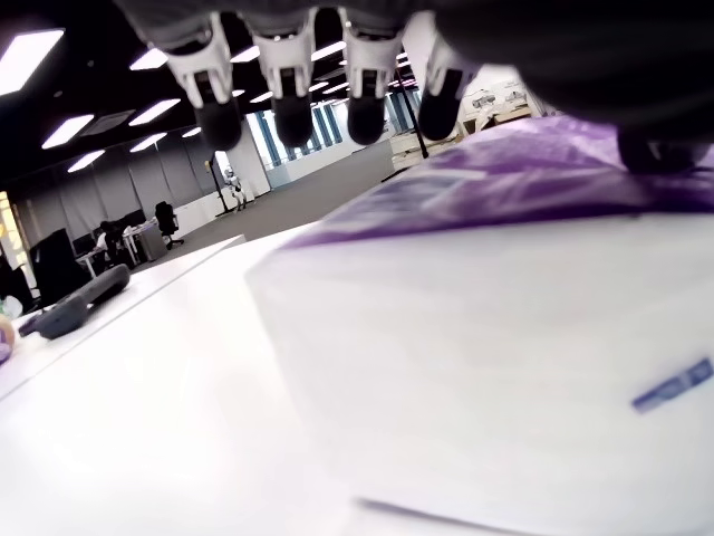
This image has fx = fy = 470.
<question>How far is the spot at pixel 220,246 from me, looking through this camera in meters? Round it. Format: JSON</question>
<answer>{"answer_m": 0.65}</answer>
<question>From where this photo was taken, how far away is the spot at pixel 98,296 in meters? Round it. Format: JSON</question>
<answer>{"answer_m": 0.59}</answer>
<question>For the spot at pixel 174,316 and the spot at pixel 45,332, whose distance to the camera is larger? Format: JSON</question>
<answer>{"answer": "spot at pixel 45,332"}</answer>
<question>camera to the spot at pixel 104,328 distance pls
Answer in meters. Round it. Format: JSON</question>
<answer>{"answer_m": 0.43}</answer>
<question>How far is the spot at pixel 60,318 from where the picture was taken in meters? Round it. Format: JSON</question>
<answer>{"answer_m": 0.48}</answer>
